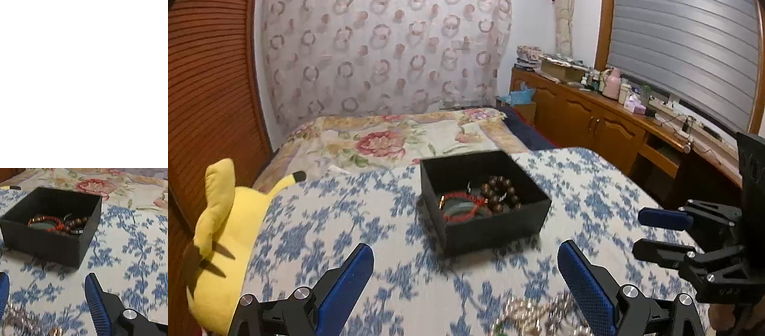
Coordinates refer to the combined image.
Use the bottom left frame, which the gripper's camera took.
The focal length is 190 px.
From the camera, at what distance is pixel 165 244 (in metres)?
0.310

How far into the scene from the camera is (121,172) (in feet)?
4.298

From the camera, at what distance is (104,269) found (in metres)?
0.267

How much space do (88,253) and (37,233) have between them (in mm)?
87

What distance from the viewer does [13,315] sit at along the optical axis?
196 millimetres

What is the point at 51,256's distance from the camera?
10.43 inches

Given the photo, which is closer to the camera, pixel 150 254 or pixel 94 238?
pixel 150 254

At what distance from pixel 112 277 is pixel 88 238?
0.223 ft

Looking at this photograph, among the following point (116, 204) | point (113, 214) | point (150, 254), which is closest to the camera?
point (150, 254)

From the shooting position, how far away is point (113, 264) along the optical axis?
0.904 feet

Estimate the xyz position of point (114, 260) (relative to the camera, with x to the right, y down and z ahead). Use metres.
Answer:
(0.046, 0.013, 0.282)

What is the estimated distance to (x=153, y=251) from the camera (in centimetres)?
29.7

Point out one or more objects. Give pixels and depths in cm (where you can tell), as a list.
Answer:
- small gold ring (55, 333)
- dark wooden bead bracelet (76, 224)
- red bead bracelet (43, 218)
- black open box (44, 244): 25.2 cm

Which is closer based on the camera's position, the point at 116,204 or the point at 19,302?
the point at 19,302

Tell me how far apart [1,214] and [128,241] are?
267mm

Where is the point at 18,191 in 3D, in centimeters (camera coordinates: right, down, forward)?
(-16.7, -15.6, 44.8)

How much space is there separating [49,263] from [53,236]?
0.052 meters

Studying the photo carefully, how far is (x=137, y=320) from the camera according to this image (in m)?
0.079
